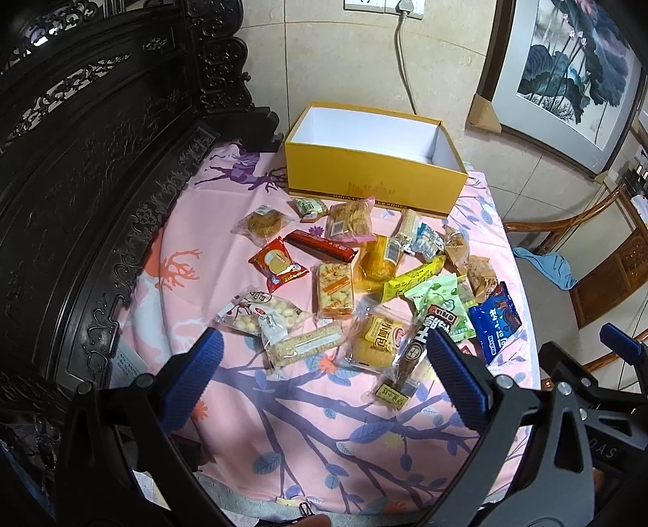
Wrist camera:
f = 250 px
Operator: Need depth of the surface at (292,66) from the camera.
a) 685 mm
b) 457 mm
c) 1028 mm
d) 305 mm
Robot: b)
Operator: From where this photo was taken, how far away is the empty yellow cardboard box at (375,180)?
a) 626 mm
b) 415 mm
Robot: b)
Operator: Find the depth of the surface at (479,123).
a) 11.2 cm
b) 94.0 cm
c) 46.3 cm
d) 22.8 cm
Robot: c)
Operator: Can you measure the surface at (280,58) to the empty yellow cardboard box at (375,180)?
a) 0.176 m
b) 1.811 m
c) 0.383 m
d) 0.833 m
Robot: c)
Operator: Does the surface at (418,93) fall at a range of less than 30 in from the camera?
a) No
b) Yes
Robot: b)
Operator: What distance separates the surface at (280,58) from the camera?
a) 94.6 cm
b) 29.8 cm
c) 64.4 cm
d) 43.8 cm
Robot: d)
